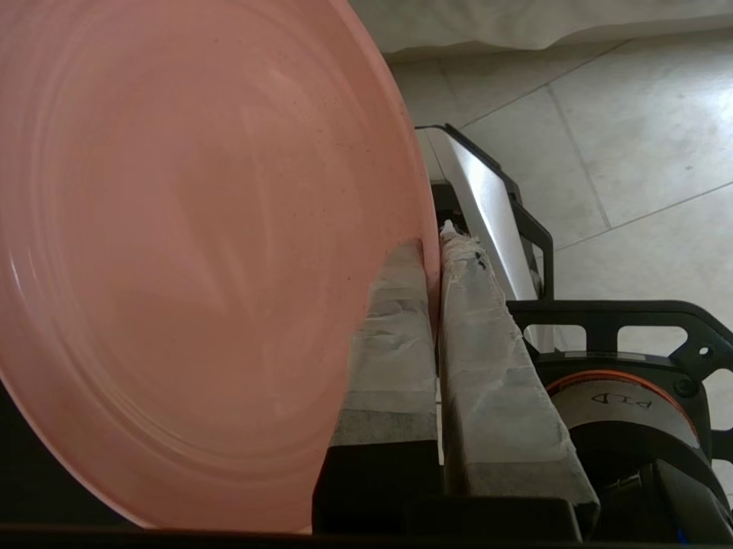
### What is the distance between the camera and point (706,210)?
Approximately 36.2 inches.

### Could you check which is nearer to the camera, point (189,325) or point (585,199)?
Point (189,325).

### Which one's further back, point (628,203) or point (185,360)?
Point (628,203).

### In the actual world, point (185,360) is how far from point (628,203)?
Approximately 39.2 inches.

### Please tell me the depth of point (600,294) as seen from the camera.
Approximately 40.6 inches.

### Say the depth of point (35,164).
Approximately 7.3 inches.

